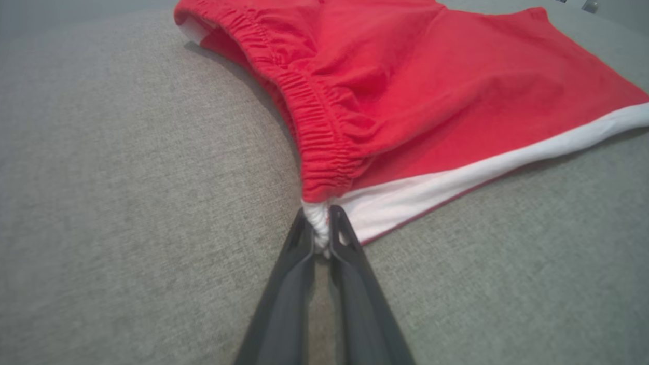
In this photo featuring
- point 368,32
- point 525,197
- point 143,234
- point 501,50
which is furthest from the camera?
point 501,50

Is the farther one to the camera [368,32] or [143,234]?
[368,32]

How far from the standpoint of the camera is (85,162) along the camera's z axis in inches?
4.47

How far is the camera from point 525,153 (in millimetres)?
131

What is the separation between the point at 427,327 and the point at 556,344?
0.055 meters

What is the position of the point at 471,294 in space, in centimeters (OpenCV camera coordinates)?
(5.8, 4.4, 10.0)

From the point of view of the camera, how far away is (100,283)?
8.6 cm

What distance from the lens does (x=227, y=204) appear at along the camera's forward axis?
10.7cm

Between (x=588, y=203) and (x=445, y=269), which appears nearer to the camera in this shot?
(x=445, y=269)

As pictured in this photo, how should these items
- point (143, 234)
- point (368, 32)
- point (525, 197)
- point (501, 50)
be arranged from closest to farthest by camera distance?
point (143, 234), point (525, 197), point (368, 32), point (501, 50)

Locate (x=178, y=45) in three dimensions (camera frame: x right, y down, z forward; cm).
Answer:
(-11.0, -10.3, 18.8)

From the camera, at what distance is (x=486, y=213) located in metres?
0.118

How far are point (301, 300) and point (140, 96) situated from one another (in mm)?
150

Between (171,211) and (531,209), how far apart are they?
16.3 cm

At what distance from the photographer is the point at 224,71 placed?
6.42 inches

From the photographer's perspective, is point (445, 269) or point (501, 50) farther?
point (501, 50)

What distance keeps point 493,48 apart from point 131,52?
26.9 centimetres

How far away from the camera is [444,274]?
0.334 ft

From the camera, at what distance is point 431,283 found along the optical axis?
99 millimetres

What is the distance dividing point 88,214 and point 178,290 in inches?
2.01

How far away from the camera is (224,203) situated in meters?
0.107

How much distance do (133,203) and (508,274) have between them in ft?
0.516

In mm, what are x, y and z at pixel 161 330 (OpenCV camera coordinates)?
(-52, 47, 81)
